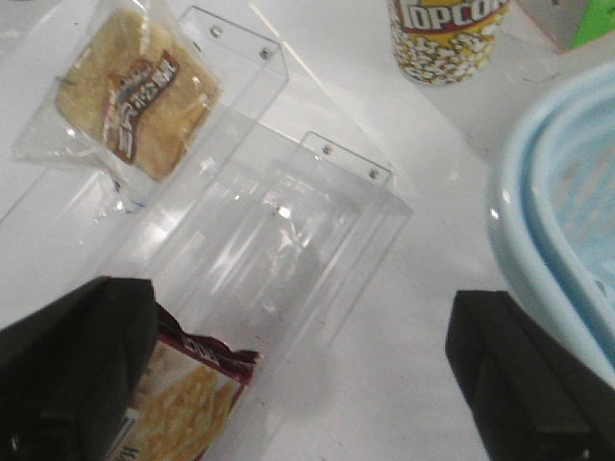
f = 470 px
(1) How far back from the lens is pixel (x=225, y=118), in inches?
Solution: 17.6 inches
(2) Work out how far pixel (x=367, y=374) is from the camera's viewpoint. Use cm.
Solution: 33.1 centimetres
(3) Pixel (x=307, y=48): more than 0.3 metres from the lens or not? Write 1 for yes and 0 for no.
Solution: 1
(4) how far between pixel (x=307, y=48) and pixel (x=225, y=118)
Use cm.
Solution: 10.8 centimetres
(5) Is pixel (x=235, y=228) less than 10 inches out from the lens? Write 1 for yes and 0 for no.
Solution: 0
